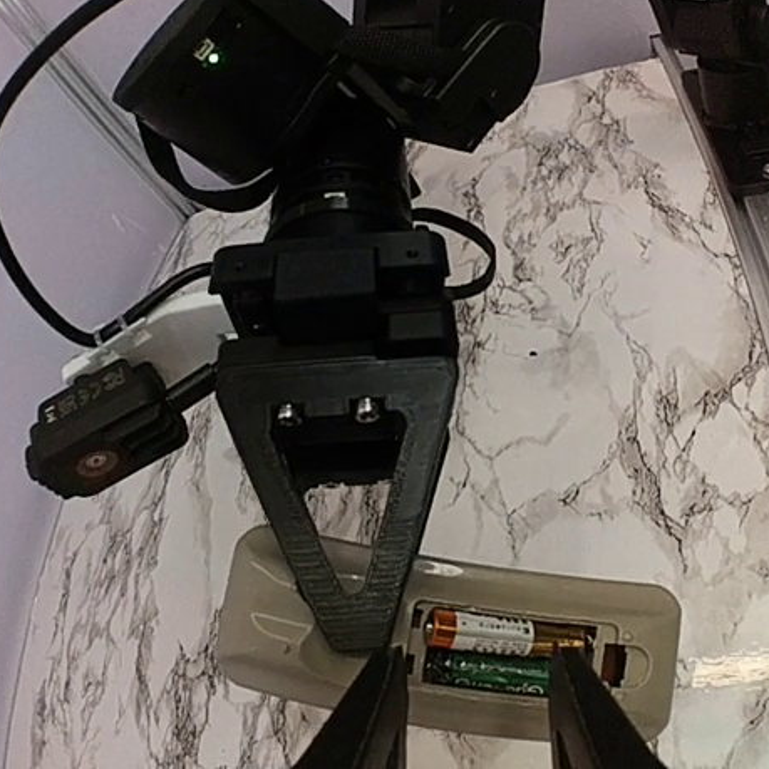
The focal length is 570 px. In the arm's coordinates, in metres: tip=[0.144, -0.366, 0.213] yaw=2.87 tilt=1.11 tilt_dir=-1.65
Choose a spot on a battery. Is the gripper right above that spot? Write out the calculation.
Battery: at (454, 630)
Where the gripper would land: (626, 711)
Offset right in the image ≈ -0.020 m
Offset up in the image ≈ 0.017 m
Image right, in the arm's axes = (cos(yaw), sin(yaw)) = (cos(2.87), sin(2.87)) = (-0.963, 0.268)
Image up, in the arm's axes = (-sin(yaw), cos(yaw)) = (-0.268, -0.963)
Move = offset right * image right + offset up * image up = -0.020 * (-0.963, 0.268) + 0.017 * (-0.268, -0.963) = (0.015, -0.022) m
Target = tip + move = (0.144, -0.366) + (0.015, -0.022) = (0.159, -0.388) m
Length of the move = sqrt(0.015^2 + (-0.022)^2) = 0.027 m
Lined up (within 0.02 m)? 0.027 >= 0.02, so no
